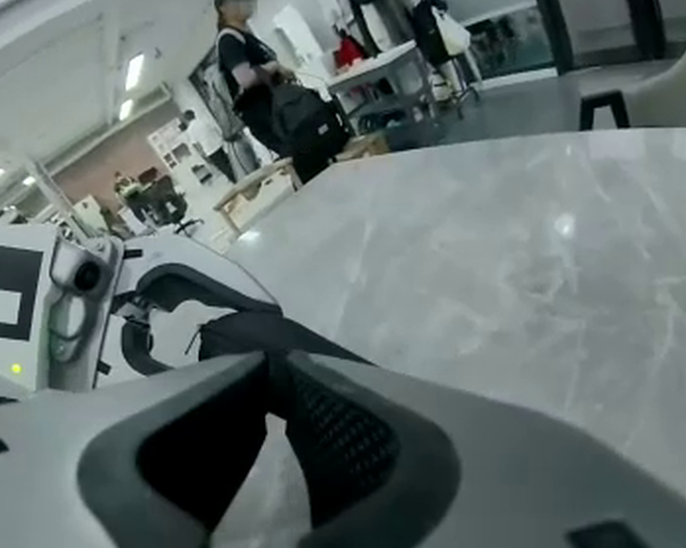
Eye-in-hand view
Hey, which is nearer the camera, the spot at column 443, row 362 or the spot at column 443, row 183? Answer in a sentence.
Of the spot at column 443, row 362 and the spot at column 443, row 183, the one in front from the camera's view is the spot at column 443, row 362.
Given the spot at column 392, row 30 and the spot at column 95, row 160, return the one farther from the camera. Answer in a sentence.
Measured from the camera, the farther of the spot at column 392, row 30 and the spot at column 95, row 160 is the spot at column 95, row 160.
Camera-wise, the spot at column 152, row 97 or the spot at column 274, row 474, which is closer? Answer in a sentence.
Looking at the spot at column 152, row 97 and the spot at column 274, row 474, the camera sits closer to the spot at column 274, row 474.
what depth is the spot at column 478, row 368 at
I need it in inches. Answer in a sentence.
Along the camera's viewing axis, the spot at column 478, row 368 is 9.3 inches out.
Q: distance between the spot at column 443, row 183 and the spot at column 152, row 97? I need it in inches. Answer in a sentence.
The spot at column 152, row 97 lies at a distance from the spot at column 443, row 183 of about 203.0 inches.
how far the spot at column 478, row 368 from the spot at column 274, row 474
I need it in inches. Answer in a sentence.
The distance of the spot at column 478, row 368 from the spot at column 274, row 474 is about 7.3 inches.
